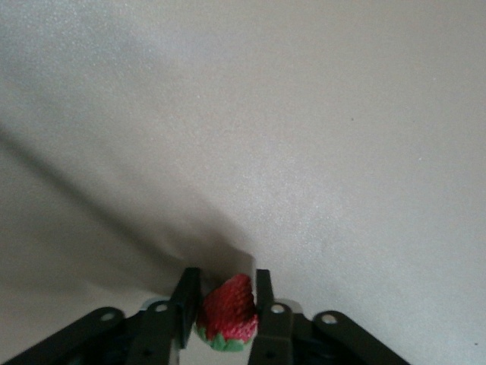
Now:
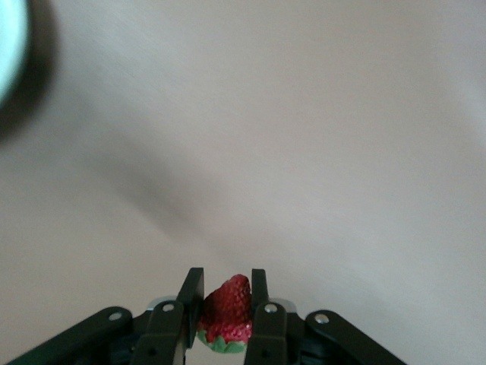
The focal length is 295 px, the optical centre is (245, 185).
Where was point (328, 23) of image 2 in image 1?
out of view
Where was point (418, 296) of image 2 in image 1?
[417, 131]
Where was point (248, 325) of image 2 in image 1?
moved
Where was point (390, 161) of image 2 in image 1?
out of view
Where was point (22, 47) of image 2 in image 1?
out of view
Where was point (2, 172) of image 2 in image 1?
out of view
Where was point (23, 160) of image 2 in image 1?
out of view
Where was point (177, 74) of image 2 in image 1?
out of view
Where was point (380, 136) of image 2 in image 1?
out of view
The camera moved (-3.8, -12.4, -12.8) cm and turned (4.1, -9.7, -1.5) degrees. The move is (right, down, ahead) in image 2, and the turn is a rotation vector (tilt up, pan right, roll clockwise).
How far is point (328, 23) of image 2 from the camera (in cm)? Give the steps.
In image 1: out of view, so can't triangulate
Estimated depth ≈ 25.1 cm
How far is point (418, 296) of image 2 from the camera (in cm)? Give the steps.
In image 1: (417, 131)
Lens distortion: small
Without the rotation = (417, 131) rotated by (-4.1, 9.7, 1.5) degrees = (491, 153)
Shift in y = 153 - 296 = -143 px
Pixels from centre = 153 - 185 = -32 px
Depth = (focal length × move down - pixels from centre × move ahead) / shift = (295 × (-12.4) - (-32) × (-12.8)) / (-143) = (-3658 - 409.6) / (-143) = -4067.6 / (-143) = 28.4 cm
